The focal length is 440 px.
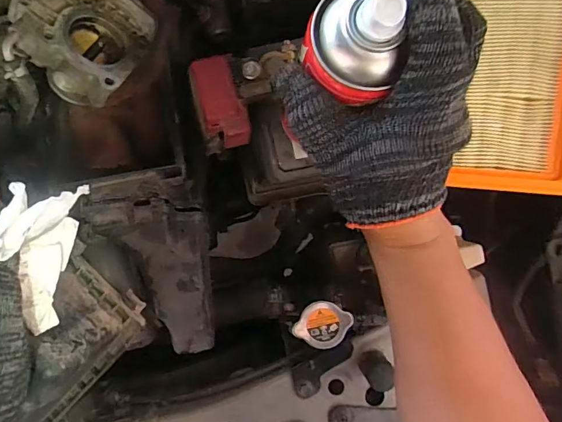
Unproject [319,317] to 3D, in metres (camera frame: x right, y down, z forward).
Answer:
(0.033, 0.100, 0.426)

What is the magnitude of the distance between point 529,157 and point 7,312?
39.2cm

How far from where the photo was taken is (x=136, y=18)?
0.40m

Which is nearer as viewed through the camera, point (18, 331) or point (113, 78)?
point (18, 331)

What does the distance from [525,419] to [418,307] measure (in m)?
0.09

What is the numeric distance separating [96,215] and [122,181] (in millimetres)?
36

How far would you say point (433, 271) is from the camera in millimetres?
284

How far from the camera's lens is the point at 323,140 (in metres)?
0.25

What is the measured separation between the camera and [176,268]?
0.39m

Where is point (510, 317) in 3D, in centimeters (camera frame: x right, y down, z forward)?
(26.6, 12.3, 56.1)

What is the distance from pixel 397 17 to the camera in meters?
0.21

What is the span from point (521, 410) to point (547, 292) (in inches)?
9.79

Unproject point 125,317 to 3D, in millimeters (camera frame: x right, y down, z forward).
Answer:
(-137, 92, 371)

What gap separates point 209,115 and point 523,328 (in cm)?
44.0

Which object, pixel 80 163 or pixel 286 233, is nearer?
pixel 80 163

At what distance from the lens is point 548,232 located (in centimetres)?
51.5

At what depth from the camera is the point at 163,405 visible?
44.4 centimetres

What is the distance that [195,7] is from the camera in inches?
18.09

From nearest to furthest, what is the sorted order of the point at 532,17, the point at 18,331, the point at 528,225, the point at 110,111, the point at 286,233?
1. the point at 18,331
2. the point at 532,17
3. the point at 110,111
4. the point at 528,225
5. the point at 286,233

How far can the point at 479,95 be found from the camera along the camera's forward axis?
371 mm

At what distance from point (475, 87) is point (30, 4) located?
37.7cm

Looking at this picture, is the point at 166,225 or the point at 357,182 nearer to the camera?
the point at 357,182

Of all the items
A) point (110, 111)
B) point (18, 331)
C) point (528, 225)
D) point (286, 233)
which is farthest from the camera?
point (286, 233)
